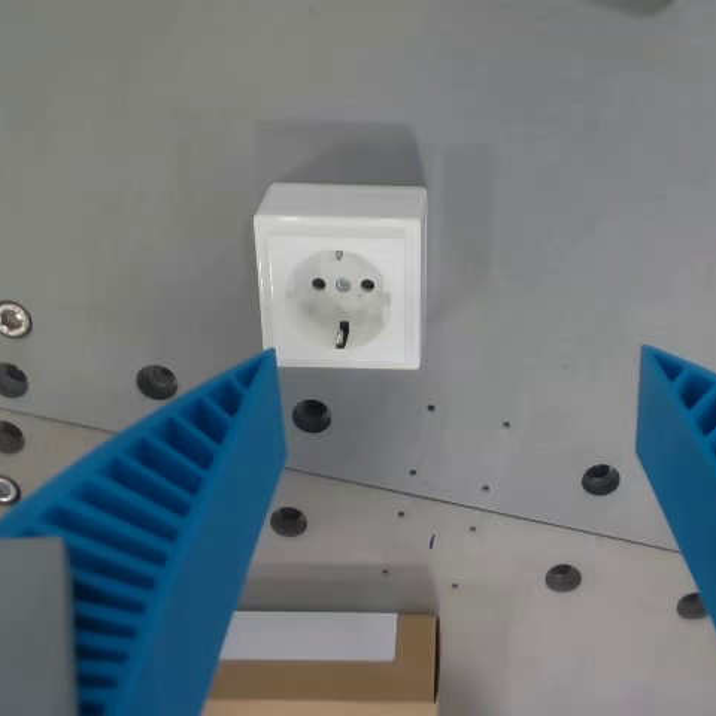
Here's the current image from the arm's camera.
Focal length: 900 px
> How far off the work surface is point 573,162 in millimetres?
Its height is 0 mm.
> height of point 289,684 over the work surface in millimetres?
It's 52 mm up.
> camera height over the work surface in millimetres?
It's 360 mm up.
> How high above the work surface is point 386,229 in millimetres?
Its height is 44 mm.
